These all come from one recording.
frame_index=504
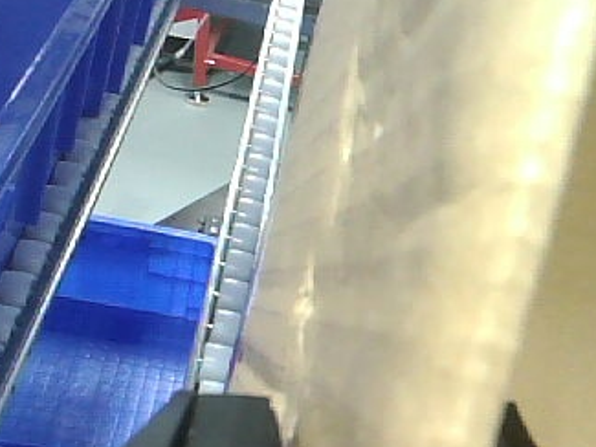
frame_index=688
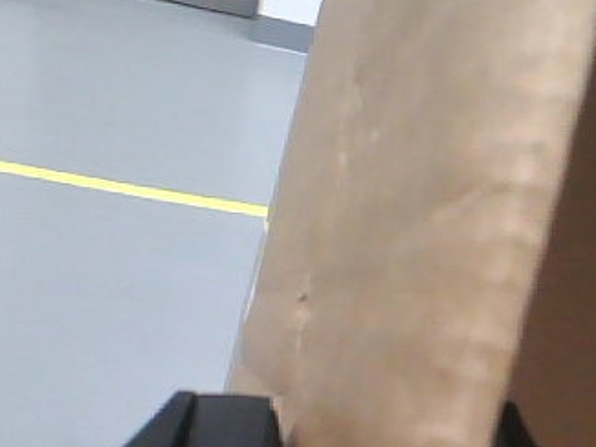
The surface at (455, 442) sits 8 cm from the camera.
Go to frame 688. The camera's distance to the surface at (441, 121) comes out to 10 cm.
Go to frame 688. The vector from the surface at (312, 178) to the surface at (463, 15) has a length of 8 cm.
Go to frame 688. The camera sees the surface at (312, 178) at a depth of 17 cm.
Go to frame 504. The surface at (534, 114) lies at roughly 7 cm from the camera.
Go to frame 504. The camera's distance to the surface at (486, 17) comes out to 7 cm.
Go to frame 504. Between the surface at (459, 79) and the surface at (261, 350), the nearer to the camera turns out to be the surface at (459, 79).
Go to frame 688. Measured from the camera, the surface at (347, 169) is 14 cm away.
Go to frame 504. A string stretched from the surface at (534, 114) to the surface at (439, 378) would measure 2 cm.
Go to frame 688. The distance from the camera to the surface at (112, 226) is 214 cm.
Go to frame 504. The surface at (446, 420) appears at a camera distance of 7 cm.
